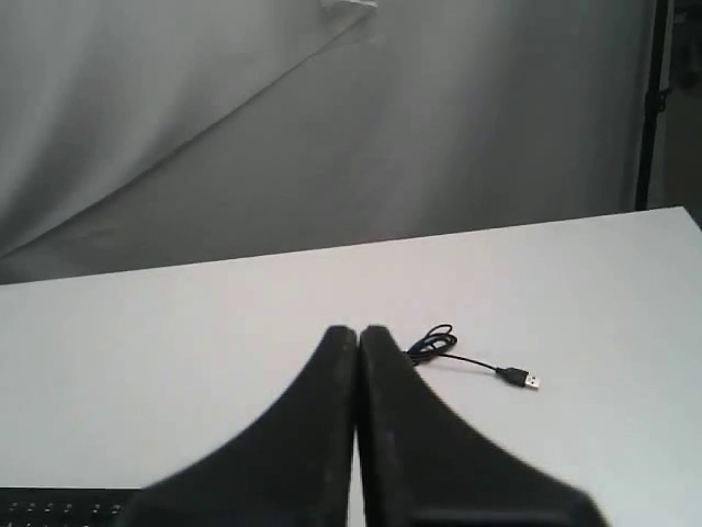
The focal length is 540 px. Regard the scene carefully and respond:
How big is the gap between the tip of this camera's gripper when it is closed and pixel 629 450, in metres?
0.414

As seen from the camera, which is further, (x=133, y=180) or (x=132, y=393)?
(x=133, y=180)

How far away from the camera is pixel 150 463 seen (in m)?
0.527

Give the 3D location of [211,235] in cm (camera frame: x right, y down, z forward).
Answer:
(-34.0, -1.4, 132.3)

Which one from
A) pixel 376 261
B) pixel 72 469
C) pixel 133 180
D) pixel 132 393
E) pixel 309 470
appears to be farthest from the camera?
pixel 133 180

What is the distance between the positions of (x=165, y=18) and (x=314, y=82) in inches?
11.85

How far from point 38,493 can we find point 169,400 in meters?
0.142

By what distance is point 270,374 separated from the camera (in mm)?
591

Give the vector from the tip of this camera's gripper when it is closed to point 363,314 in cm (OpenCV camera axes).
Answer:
(1.4, 5.3, 52.0)

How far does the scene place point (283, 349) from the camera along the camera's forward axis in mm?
620

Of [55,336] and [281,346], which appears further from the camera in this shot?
[55,336]

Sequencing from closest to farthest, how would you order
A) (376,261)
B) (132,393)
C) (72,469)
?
(72,469) < (132,393) < (376,261)

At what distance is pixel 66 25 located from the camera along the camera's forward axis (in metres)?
1.027

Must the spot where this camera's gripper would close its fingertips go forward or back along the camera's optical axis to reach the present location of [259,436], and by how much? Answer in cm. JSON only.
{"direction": "back", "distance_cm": 4.8}

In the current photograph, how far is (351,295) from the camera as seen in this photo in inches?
26.46

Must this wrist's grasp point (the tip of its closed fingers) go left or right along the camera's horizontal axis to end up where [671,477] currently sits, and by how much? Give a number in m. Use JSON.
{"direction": "right", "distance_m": 0.245}

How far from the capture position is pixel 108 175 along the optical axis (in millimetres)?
1215

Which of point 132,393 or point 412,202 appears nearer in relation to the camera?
point 132,393

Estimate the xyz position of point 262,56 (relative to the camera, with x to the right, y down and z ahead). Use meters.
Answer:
(-0.172, -0.363, 1.068)

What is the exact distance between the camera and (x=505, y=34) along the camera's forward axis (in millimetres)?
1026

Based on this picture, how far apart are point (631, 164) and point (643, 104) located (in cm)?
13.1

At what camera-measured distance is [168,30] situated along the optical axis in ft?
3.397

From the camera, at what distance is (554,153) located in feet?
3.785

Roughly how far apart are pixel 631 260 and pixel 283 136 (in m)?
0.763

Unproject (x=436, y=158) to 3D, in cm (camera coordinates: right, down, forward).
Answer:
(18.7, -18.0, 117.8)

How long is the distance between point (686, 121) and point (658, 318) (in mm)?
651

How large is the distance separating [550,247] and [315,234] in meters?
0.719
